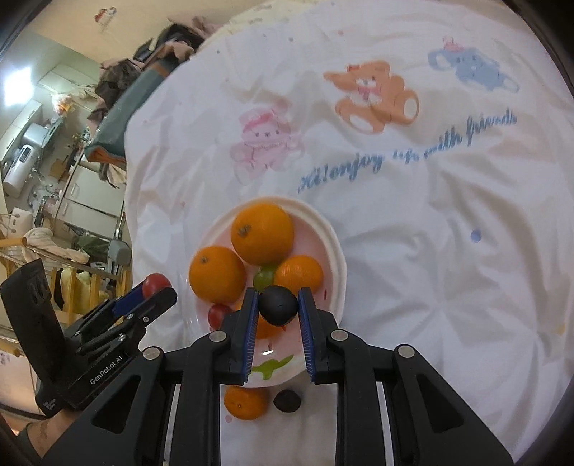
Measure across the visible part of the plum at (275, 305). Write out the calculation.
Actual span ≈ 2.1 cm
Endpoints: (263, 318), (290, 291)
Span in pixels = sqrt((290 - 263)^2 + (318 - 291)^2) = 38 px
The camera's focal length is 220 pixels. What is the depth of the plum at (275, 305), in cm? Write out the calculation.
Depth = focal length * actual span / span in pixels = 220 * 2.1 / 38 = 12.2 cm
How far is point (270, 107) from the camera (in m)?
0.300
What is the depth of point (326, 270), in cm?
18.9
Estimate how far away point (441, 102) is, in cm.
14.7
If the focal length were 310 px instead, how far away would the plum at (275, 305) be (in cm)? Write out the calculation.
Depth = focal length * actual span / span in pixels = 310 * 2.1 / 38 = 17.1 cm
